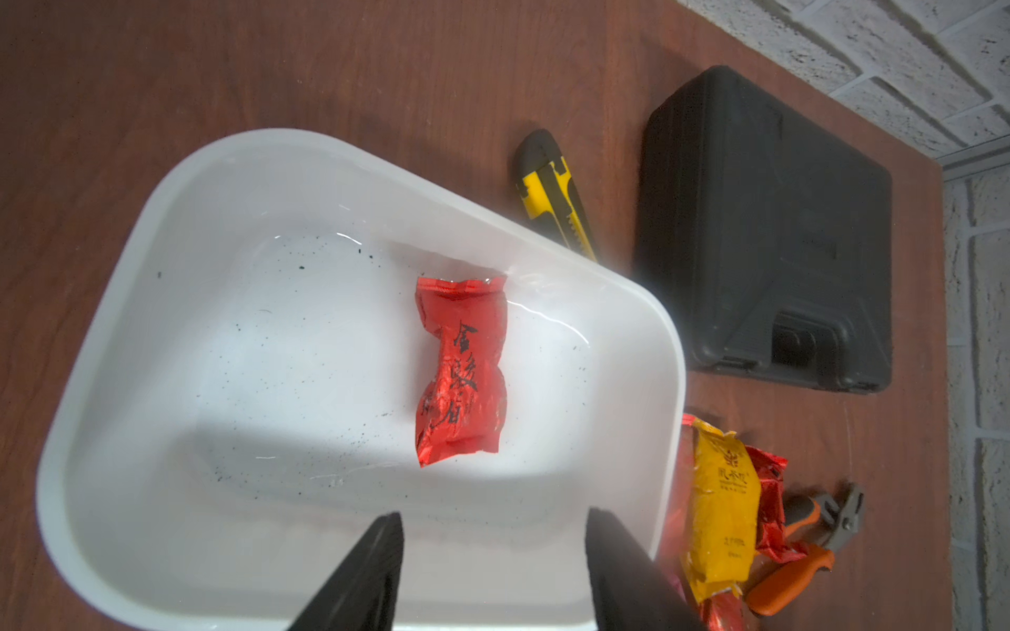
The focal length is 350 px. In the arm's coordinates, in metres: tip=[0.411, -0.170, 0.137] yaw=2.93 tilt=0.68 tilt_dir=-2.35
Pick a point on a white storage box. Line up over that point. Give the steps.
White storage box: at (163, 274)
Spot straight below the gripper: (428, 447)
Gap right in the picture ≈ -0.100 m
Gap up in the picture ≈ 0.070 m
Picture right, in the arm's axes = (cos(yaw), sin(yaw)) = (cos(2.93), sin(2.93)) = (-0.978, 0.210)
Picture up, in the arm's axes = (-sin(yaw), cos(yaw)) = (-0.210, -0.978)
Move = gap right × picture right + gap up × picture up = -0.100 × (-0.978, 0.210) + 0.070 × (-0.210, -0.978) = (0.083, -0.089) m
Goal = tip + move = (0.411, -0.170) + (0.083, -0.089) = (0.494, -0.259) m
Length of the move = √(0.083² + (-0.089)²) = 0.122 m
Lined up already (within 0.02 m)? 0.122 ≥ 0.02, so no
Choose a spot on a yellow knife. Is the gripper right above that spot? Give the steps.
Yellow knife: at (551, 191)
Spot straight below the gripper: (428, 447)
Gap right in the picture ≈ 0.081 m
Gap up in the picture ≈ 0.143 m
Picture right, in the arm's axes = (cos(yaw), sin(yaw)) = (cos(2.93), sin(2.93)) = (-0.978, 0.210)
Picture up, in the arm's axes = (-sin(yaw), cos(yaw)) = (-0.210, -0.978)
Move = gap right × picture right + gap up × picture up = 0.081 × (-0.978, 0.210) + 0.143 × (-0.210, -0.978) = (-0.109, -0.123) m
Goal = tip + move = (0.411, -0.170) + (-0.109, -0.123) = (0.302, -0.293) m
Length of the move = √((-0.109)² + (-0.123)²) = 0.164 m
Lined up (within 0.02 m)? 0.164 ≥ 0.02, so no
